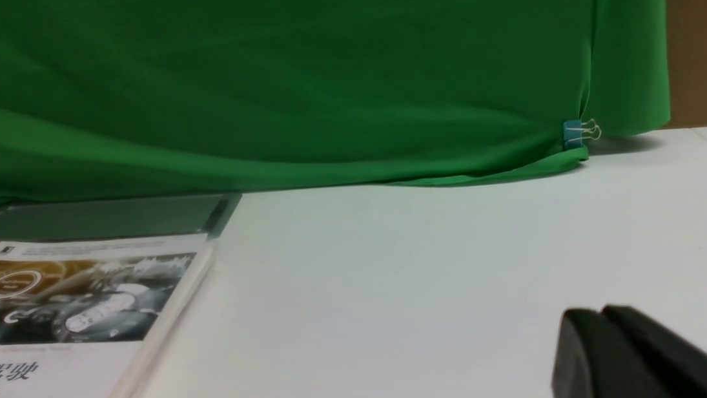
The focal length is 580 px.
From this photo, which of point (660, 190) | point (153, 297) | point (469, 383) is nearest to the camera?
point (469, 383)

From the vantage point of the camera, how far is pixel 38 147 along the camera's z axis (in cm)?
61.3

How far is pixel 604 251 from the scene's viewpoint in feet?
1.444

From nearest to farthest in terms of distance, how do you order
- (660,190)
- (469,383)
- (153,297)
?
(469,383) → (153,297) → (660,190)

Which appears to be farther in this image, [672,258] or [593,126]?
[593,126]

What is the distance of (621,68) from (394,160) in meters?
0.234

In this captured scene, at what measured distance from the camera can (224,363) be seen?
37.9cm

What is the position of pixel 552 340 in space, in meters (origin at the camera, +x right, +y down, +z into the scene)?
(0.122, 0.087, 0.355)

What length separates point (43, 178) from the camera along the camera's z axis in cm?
63.3

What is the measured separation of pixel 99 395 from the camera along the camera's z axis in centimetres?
32.7

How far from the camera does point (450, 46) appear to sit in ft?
1.766

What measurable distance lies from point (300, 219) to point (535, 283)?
23.2 cm

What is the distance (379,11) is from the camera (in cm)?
52.7

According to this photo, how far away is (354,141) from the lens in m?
0.593

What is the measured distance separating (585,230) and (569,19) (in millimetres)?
193

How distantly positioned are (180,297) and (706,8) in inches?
22.31

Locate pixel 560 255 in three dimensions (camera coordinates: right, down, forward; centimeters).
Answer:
(15.9, 4.3, 44.1)

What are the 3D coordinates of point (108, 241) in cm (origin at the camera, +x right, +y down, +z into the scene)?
(-20.3, 3.5, 50.0)

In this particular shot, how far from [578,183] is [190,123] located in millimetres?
385

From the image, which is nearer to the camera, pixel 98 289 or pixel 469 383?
pixel 469 383

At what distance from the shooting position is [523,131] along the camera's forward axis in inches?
22.63

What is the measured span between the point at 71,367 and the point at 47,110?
34.9 centimetres

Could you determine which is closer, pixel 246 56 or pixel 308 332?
pixel 308 332
